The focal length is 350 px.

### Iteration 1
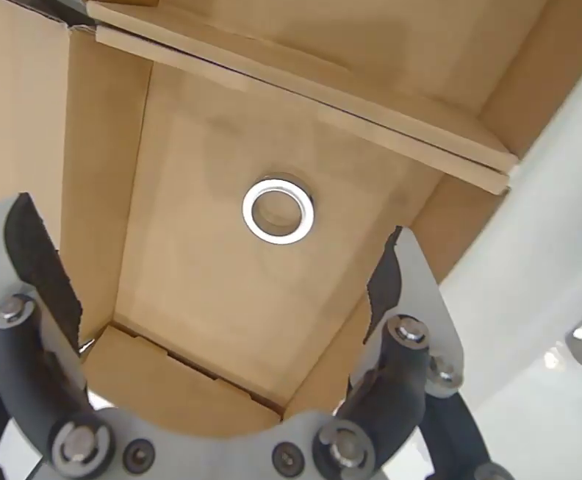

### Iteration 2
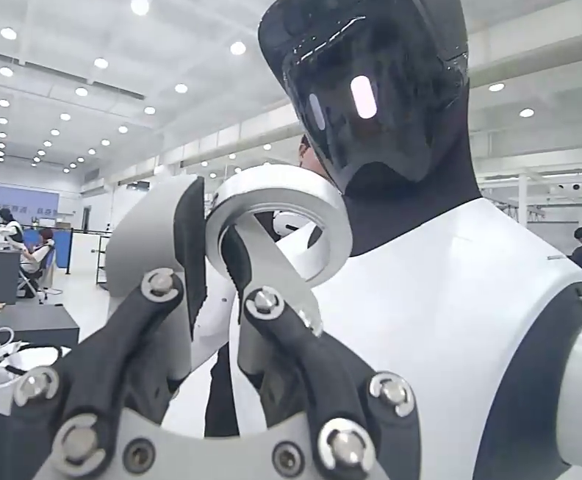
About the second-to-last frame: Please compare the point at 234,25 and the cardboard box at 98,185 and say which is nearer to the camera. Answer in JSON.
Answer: {"value": "point at 234,25"}
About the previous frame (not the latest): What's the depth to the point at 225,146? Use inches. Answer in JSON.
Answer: {"value_in": 9.5}
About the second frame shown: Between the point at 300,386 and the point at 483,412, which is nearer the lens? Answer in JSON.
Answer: {"value": "point at 300,386"}
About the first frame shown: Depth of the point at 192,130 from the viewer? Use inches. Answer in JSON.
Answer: {"value_in": 9.4}
